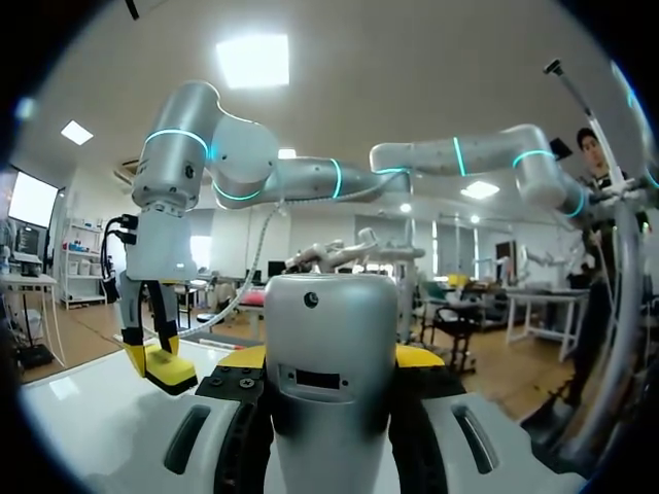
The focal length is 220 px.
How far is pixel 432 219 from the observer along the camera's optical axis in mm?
4377

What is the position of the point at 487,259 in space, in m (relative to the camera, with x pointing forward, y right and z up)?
(4.281, 3.649, -0.131)

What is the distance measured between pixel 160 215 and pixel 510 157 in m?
0.643

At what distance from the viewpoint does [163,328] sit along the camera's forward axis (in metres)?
0.214

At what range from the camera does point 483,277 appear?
4.138 metres

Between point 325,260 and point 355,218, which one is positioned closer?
point 325,260

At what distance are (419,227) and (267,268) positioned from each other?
354.6cm

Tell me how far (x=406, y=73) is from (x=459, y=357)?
2.821m

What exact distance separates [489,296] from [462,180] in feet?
7.562

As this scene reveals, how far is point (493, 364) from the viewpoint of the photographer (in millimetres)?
1663

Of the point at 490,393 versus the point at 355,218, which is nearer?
the point at 490,393

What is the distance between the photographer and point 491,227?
4.432 m

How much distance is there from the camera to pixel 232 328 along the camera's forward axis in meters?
2.847

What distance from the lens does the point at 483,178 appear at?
301.2 centimetres

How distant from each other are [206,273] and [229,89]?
3.773 metres

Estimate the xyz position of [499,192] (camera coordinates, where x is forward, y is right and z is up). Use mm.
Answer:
(3361, 3354, 1247)

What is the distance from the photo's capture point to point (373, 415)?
0.218 feet

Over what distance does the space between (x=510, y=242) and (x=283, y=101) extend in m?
5.678

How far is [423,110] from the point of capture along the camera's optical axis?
70.85 inches

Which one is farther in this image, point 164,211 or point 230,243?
point 230,243

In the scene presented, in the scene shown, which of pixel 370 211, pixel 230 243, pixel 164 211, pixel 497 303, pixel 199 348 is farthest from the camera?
pixel 370 211

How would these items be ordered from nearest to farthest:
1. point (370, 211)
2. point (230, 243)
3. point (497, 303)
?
1. point (497, 303)
2. point (230, 243)
3. point (370, 211)

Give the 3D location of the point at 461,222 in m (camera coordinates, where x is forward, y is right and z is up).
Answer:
(4.313, 2.885, 0.716)
